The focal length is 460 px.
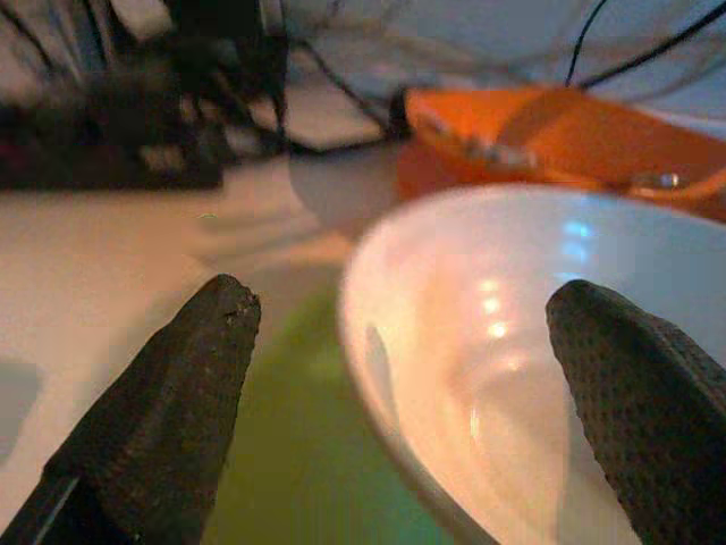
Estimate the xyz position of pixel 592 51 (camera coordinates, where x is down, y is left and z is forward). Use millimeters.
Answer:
(-198, -203, 408)

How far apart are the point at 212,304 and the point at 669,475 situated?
0.249 feet

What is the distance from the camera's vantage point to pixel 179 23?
43.7 centimetres

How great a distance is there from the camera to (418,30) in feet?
1.556

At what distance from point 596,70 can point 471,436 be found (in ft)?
1.302

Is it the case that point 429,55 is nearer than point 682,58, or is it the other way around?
point 682,58

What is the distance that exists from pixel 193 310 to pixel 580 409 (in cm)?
7.5

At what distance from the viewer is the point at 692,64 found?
38.9cm

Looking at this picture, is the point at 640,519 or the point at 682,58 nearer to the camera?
the point at 640,519

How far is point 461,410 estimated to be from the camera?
0.155m

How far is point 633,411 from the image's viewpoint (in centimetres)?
7.1

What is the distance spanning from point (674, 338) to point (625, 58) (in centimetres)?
42.4

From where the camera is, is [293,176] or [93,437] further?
[293,176]

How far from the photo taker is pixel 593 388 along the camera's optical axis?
0.083m

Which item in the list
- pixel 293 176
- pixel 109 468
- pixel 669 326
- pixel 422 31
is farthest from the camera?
pixel 422 31

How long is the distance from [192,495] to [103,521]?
1.3 cm

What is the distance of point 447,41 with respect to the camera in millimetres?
467

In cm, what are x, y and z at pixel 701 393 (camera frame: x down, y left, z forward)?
(1.6, -4.5, 6.1)

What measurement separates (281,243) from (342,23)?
1.088 feet

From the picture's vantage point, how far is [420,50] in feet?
1.579

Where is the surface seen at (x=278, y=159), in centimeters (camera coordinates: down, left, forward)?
(-9.7, 7.5, 39.4)

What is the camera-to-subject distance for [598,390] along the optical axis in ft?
0.267

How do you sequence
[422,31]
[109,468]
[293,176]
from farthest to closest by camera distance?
[422,31]
[293,176]
[109,468]
